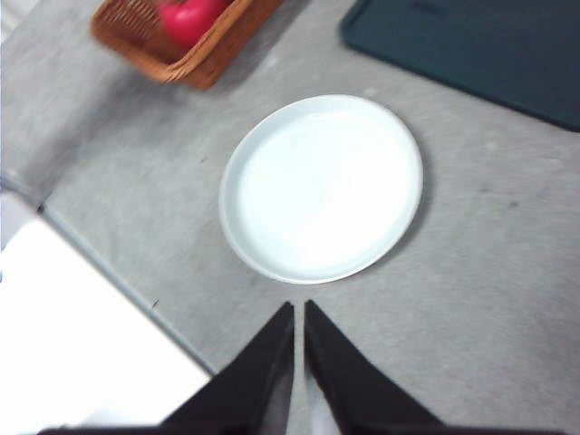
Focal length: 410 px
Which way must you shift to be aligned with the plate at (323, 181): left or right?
right
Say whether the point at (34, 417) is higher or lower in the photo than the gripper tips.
lower
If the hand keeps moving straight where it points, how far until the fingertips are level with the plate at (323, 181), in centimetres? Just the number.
26.3
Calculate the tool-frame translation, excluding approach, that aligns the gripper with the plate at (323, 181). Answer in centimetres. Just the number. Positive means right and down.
2.4, 3.6
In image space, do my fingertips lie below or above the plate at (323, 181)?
below
